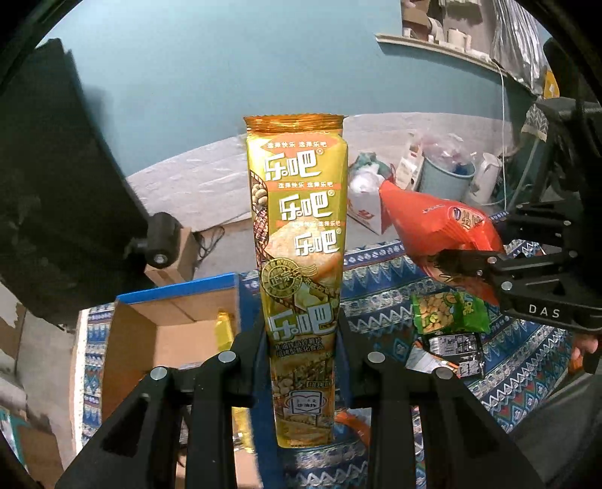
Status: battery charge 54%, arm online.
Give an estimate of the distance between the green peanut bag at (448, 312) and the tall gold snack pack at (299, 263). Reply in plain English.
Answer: About 300 millimeters.
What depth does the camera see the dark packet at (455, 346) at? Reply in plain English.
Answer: Close to 262 millimeters.
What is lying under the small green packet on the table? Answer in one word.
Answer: Cloth
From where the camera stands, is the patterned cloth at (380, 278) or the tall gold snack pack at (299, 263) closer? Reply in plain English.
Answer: the tall gold snack pack
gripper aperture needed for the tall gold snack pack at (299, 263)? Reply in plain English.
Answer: The tall gold snack pack at (299, 263): about 34 millimeters.
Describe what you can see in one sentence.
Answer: My gripper is holding up a tall gold snack pack over a table with a blue patterned cloth, an open cardboard box and several small packets, while another gripper on the right holds a red bag.
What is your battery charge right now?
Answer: 54%
